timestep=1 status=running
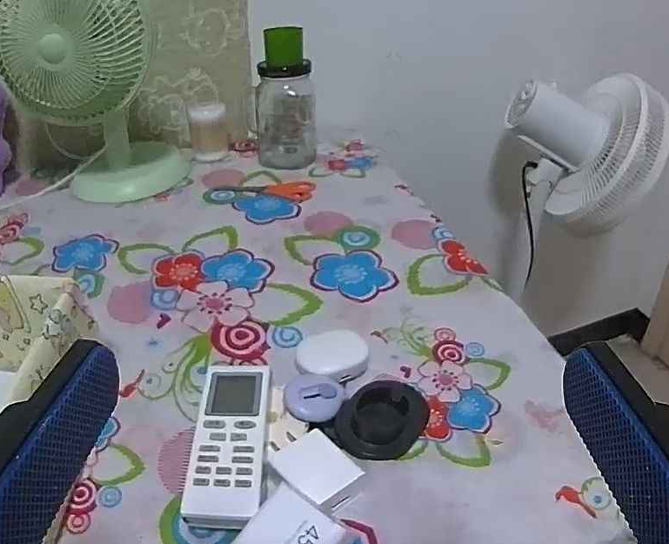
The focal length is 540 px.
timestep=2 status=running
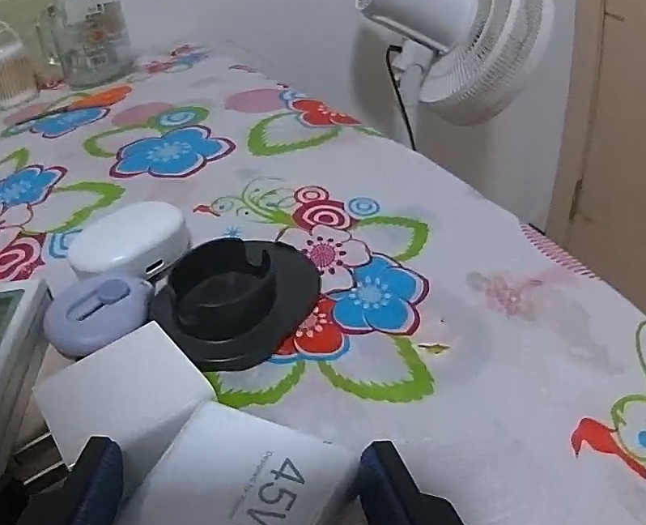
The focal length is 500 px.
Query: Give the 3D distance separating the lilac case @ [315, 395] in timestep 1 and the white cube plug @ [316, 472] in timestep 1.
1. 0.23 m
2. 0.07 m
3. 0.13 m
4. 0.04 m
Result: 2. 0.07 m
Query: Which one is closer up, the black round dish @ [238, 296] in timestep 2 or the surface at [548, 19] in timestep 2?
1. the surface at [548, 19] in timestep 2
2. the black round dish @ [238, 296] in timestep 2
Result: 2. the black round dish @ [238, 296] in timestep 2
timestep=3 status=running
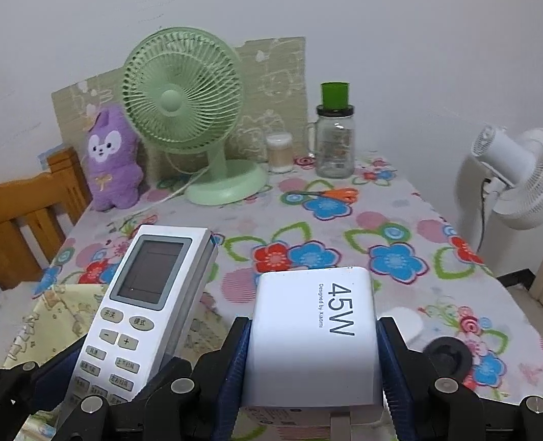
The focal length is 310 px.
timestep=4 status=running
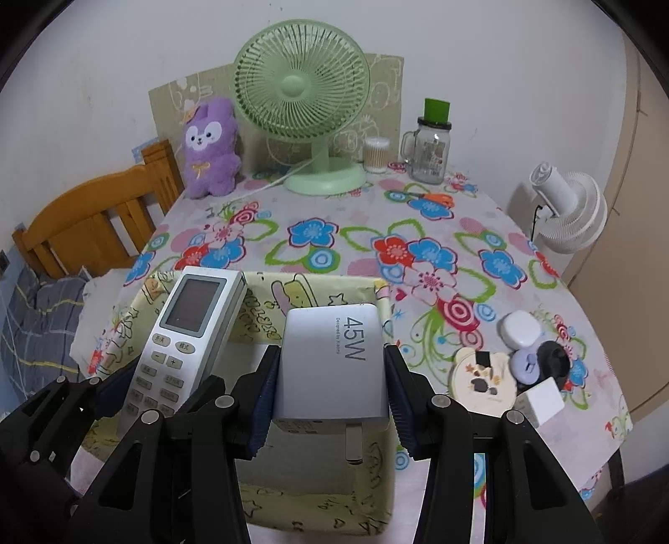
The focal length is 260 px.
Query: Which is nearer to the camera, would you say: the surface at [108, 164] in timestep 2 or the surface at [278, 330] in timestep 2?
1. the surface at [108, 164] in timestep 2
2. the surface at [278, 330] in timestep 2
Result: 2. the surface at [278, 330] in timestep 2
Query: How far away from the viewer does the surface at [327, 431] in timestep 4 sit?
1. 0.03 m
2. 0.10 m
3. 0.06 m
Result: 2. 0.10 m
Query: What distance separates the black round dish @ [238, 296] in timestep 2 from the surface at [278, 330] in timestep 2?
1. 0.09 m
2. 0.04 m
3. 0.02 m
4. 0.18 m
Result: 3. 0.02 m
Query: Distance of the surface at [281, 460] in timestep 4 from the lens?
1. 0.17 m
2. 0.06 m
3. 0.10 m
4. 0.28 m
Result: 1. 0.17 m
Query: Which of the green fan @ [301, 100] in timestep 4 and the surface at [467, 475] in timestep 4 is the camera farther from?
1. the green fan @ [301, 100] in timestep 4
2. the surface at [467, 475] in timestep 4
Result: 1. the green fan @ [301, 100] in timestep 4
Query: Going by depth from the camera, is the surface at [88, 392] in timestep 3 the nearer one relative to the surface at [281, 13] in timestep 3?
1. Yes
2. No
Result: 1. Yes
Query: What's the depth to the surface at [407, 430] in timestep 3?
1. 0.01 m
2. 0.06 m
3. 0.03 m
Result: 2. 0.06 m
